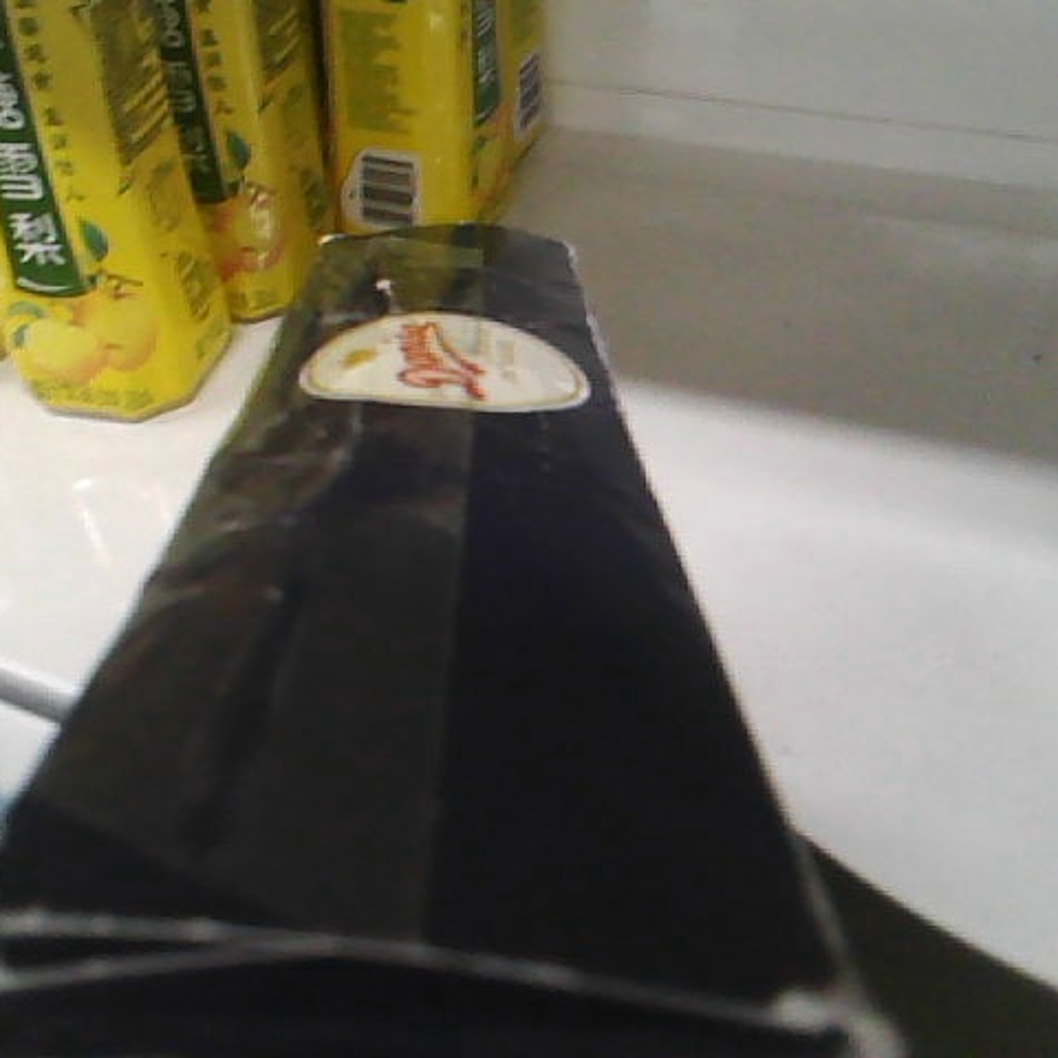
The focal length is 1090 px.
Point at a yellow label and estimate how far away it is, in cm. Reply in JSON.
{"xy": [413, 65], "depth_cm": 36.5}
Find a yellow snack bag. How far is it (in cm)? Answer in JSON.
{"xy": [51, 89], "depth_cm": 27.8}
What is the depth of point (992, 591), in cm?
27.8
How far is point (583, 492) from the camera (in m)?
0.092
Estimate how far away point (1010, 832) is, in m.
0.229
